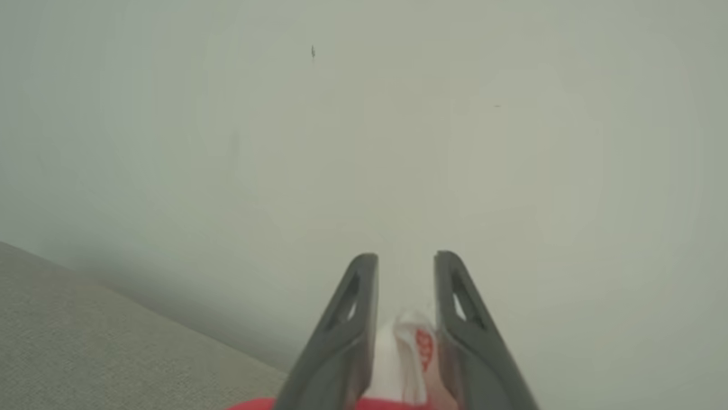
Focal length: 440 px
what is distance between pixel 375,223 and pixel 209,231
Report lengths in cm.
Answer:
around 22 centimetres
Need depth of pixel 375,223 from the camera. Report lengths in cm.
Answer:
around 43 centimetres
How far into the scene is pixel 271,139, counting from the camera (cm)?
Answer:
around 45 centimetres
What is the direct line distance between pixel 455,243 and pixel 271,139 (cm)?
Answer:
around 20 centimetres
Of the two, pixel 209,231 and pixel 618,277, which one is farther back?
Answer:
pixel 209,231
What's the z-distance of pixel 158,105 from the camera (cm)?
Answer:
around 50 centimetres
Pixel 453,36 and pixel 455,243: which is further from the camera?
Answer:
pixel 455,243
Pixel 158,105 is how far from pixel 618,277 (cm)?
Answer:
around 48 centimetres
